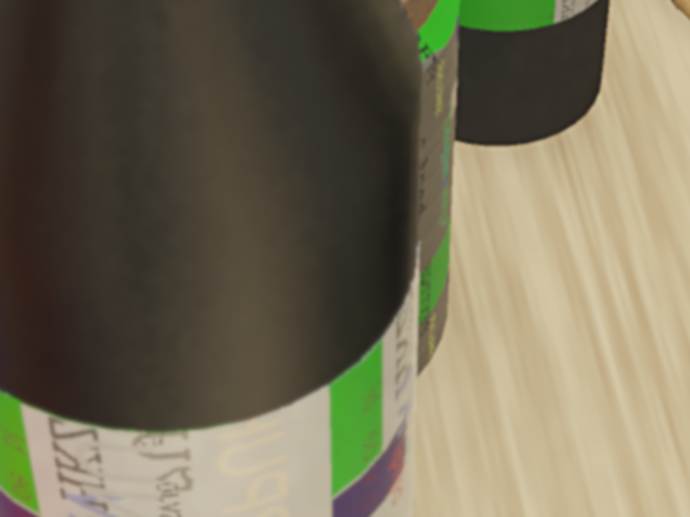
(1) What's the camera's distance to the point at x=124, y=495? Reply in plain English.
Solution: Roughly 32.1 cm.
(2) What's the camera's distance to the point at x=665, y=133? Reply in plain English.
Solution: Roughly 57.3 cm.
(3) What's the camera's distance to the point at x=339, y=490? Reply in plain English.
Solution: Roughly 33.5 cm.
